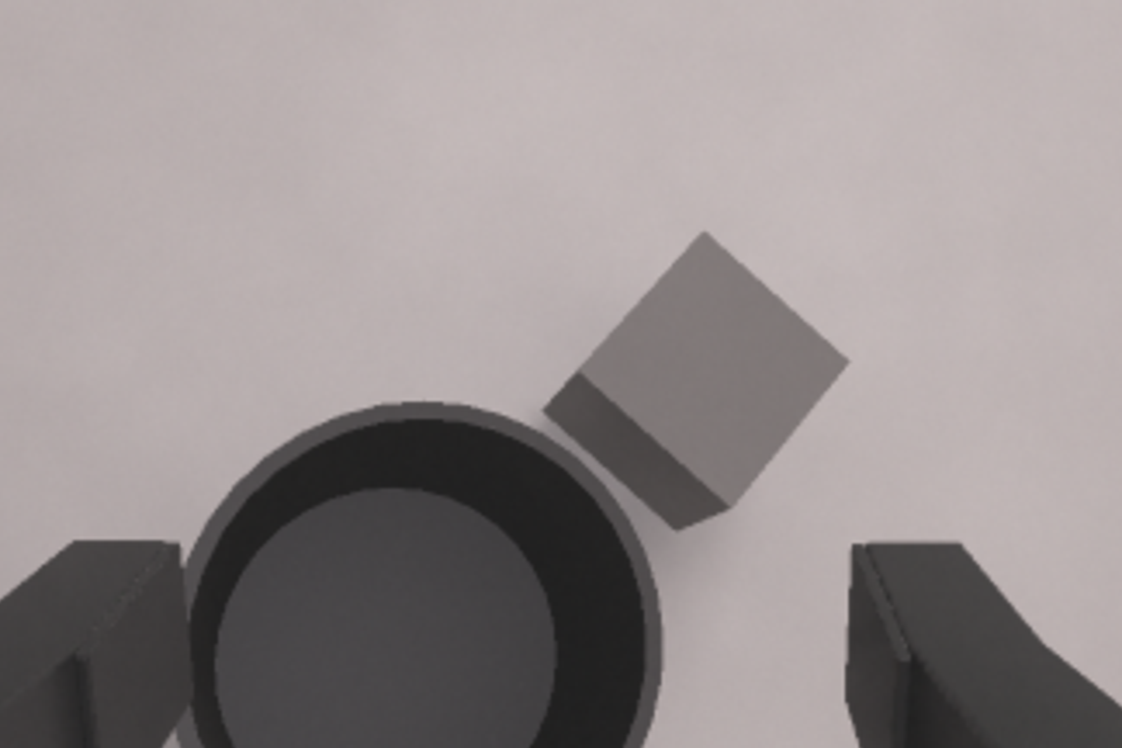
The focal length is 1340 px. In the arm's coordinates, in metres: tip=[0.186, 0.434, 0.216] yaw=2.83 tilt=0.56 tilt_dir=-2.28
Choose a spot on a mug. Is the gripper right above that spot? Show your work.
Mug: pixel (417, 659)
Where the gripper would land: (394, 659)
Offset right in the picture ~ 0.005 m
Offset up in the picture ~ 0.000 m
Picture right, in the arm's axes = (cos(yaw), sin(yaw)) = (cos(2.83), sin(2.83)) = (-0.952, 0.307)
Picture up, in the arm's axes = (-sin(yaw), cos(yaw)) = (-0.307, -0.952)
Move = offset right * picture right + offset up * picture up = 0.005 * (-0.952, 0.307) + 0.000 * (-0.307, -0.952) = (-0.005, 0.002) m
Target = tip + move = (0.186, 0.434) + (-0.005, 0.002) = (0.181, 0.436) m
Length of the move = sqrt((-0.005)**2 + 0.002**2) = 0.005 m
Lined up (within 0.02 m)? 0.005 < 0.02, so yes
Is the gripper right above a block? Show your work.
Block: pixel (697, 386)
Where the gripper would land: (394, 659)
Offset right in the picture ~ 0.060 m
Offset up in the picture ~ 0.056 m
Picture right, in the arm's axes = (cos(yaw), sin(yaw)) = (cos(2.83), sin(2.83)) = (-0.952, 0.307)
Picture up, in the arm's axes = (-sin(yaw), cos(yaw)) = (-0.307, -0.952)
Move = offset right * picture right + offset up * picture up = 0.060 * (-0.952, 0.307) + 0.056 * (-0.307, -0.952) = (-0.074, -0.035) m
Target = tip + move = (0.186, 0.434) + (-0.074, -0.035) = (0.112, 0.399) m
Length of the move = sqrt((-0.074)**2 + (-0.035)**2) = 0.082 m
Lined up (within 0.02 m)? 0.082 >= 0.02, so no
